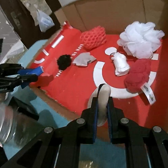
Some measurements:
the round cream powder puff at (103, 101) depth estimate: 11.1 centimeters
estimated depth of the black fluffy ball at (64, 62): 27.8 centimeters
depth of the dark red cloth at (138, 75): 14.7 centimeters
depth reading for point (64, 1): 119.7 centimeters
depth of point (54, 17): 128.3 centimeters
